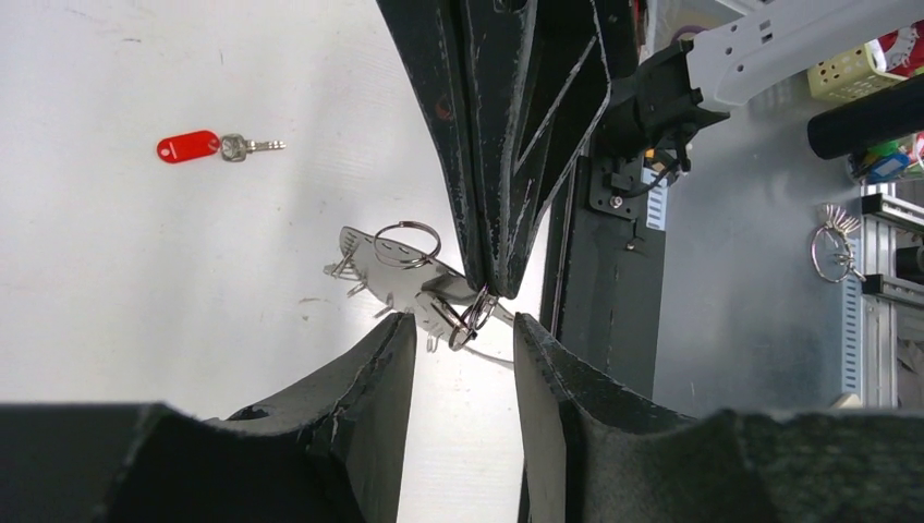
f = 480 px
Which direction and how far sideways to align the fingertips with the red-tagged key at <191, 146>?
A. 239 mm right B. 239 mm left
B. 239 mm left
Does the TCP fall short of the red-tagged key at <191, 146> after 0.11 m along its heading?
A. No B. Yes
B. Yes
